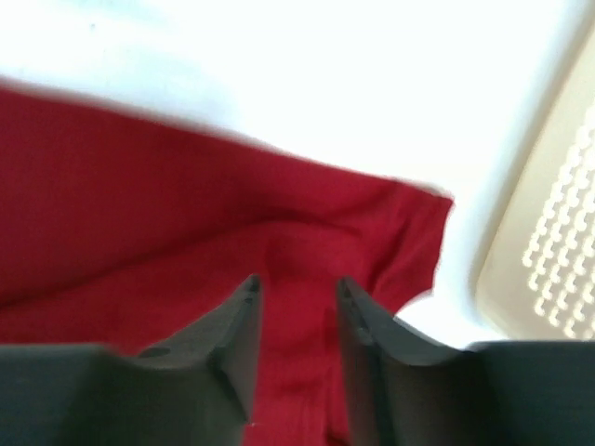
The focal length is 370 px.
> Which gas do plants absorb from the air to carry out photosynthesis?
Plants absorb carbon dioxide from the air to carry out photosynthesis.
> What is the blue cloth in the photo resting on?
The cloth is red rather than blue, and it rests on a white surface.
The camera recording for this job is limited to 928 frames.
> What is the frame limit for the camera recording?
928 frames
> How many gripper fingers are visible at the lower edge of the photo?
Two gripper fingers are visible.
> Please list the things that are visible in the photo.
Red cloth, beige perforated plastic object, white surface, dark gripper fingers
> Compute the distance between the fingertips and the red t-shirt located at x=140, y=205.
10.5 cm
